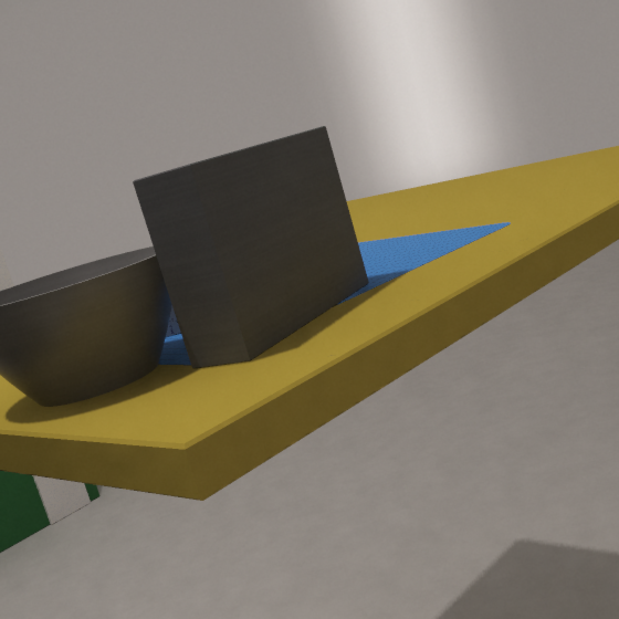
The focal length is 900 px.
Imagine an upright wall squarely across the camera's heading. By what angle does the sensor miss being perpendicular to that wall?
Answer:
79 deg
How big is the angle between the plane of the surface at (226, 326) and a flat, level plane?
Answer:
90 deg
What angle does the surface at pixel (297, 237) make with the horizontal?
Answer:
90 deg
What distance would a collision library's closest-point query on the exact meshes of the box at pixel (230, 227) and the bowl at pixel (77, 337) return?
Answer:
0.6 centimetres
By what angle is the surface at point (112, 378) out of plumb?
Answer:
32 deg
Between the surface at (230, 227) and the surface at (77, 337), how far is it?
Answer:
11.3 centimetres
